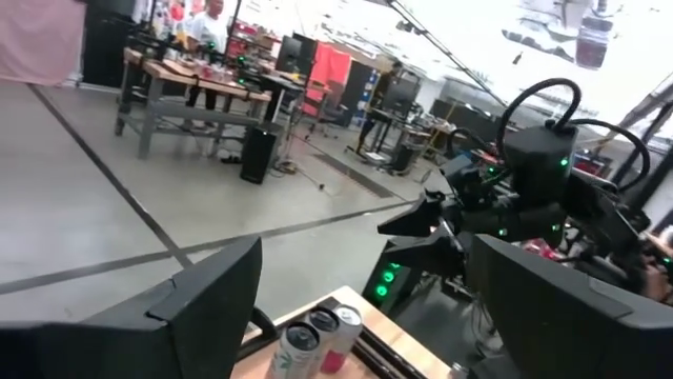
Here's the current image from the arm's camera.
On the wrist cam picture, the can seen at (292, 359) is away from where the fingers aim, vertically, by 33.3 centimeters down.
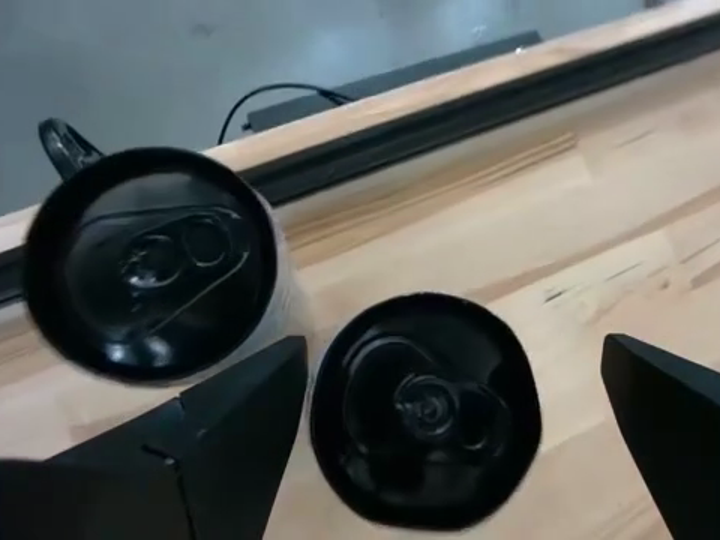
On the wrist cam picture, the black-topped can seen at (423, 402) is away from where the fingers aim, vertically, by 1.0 centimeters down.
